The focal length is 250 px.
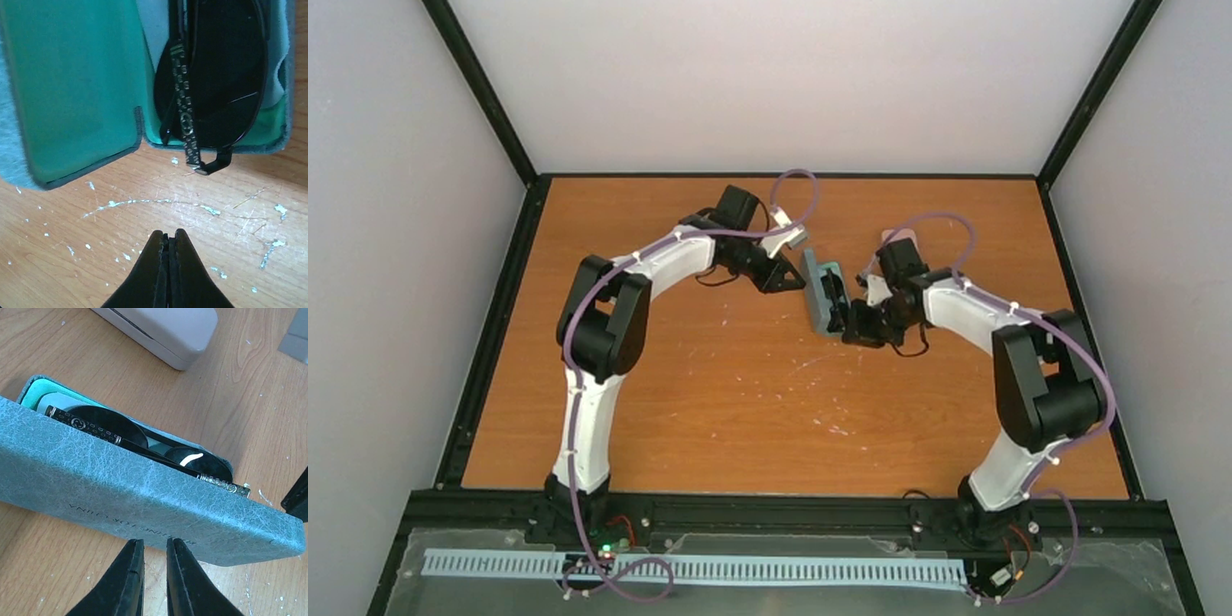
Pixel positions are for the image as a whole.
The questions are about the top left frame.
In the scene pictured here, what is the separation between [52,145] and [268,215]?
0.322 ft

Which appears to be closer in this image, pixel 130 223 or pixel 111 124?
pixel 111 124

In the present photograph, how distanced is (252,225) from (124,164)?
0.082 meters

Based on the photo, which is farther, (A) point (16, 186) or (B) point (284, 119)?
(A) point (16, 186)

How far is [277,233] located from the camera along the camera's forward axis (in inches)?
4.52

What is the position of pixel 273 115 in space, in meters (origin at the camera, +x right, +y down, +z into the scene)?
(0.044, -0.014, 0.090)

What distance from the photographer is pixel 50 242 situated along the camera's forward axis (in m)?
0.234

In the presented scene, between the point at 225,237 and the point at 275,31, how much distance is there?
98 millimetres

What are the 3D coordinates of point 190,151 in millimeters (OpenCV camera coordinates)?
(13, -1, 89)

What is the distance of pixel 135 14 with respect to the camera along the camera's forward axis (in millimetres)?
116

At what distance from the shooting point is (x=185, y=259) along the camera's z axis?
0.227ft

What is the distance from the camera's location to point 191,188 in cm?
13.6

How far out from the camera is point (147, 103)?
4.75 inches

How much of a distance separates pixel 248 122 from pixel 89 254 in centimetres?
17.1

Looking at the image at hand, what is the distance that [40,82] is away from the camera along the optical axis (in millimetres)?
82

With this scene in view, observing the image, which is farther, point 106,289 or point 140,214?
point 106,289

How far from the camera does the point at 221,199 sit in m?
0.127
